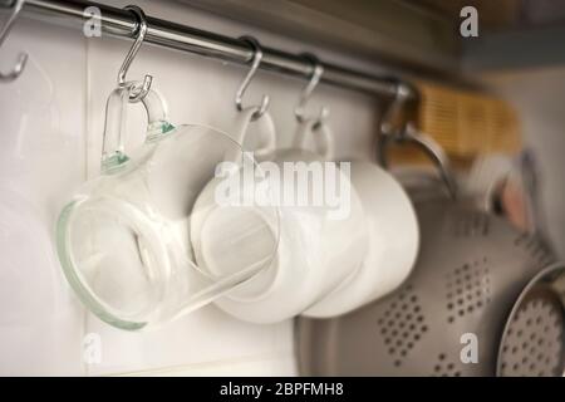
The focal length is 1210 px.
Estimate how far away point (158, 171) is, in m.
0.56
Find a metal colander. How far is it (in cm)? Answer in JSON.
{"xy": [445, 297], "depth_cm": 66.9}
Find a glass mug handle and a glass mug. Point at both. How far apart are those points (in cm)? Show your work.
Glass mug handle: at (119, 121), depth ≈ 56.7 cm
Glass mug: at (155, 221), depth ≈ 54.7 cm
Difference in the image plane ≈ 5.0 cm
Depth difference = 56.7 − 54.7 = 2.0 cm
Straight-line distance = √(difference in the image plane² + depth difference²) = √(5.0² + 2.0²) = 5.4 cm
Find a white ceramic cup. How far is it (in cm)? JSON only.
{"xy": [299, 238], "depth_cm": 59.5}
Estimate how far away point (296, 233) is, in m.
0.59
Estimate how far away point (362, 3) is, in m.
0.69
